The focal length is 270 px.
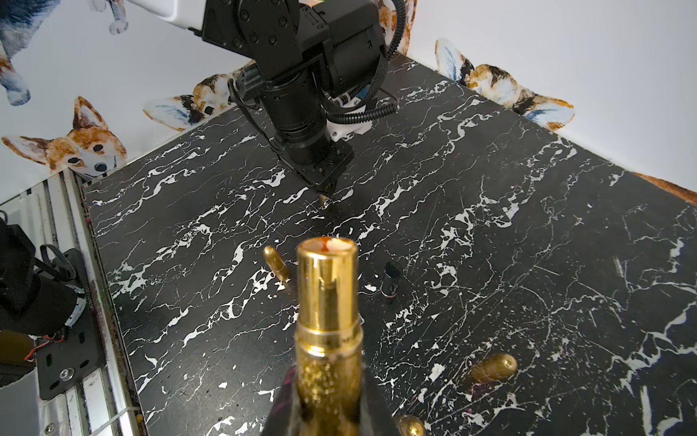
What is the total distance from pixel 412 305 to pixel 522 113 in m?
0.426

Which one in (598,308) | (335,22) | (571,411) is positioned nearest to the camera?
(335,22)

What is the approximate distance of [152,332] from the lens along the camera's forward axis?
33.3 cm

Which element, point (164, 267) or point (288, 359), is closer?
point (288, 359)

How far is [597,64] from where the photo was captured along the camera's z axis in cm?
42.5

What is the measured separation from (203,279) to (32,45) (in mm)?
436

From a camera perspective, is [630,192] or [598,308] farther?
[630,192]

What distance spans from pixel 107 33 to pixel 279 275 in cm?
49.3

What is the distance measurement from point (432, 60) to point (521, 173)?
1.104 feet

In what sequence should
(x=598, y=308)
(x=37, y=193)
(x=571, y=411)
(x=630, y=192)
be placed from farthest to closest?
(x=37, y=193), (x=630, y=192), (x=598, y=308), (x=571, y=411)

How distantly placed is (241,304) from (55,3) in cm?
50.7

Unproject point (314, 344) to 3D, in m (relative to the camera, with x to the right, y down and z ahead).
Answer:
(-0.009, 0.031, 0.069)

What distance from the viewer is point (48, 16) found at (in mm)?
388

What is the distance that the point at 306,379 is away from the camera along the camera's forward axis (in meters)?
0.071

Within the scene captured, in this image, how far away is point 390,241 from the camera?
0.385 metres

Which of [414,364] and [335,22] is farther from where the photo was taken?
[414,364]

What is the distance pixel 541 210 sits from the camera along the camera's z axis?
399 mm

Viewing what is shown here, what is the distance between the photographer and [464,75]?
586 millimetres

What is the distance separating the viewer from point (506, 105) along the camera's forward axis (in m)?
0.546

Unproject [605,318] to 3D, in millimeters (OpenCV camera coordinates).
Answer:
(291, 107, 319)

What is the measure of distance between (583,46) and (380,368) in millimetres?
521

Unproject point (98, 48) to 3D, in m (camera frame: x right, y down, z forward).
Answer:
(-0.430, -0.271, 0.443)

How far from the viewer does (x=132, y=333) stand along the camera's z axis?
33.2cm
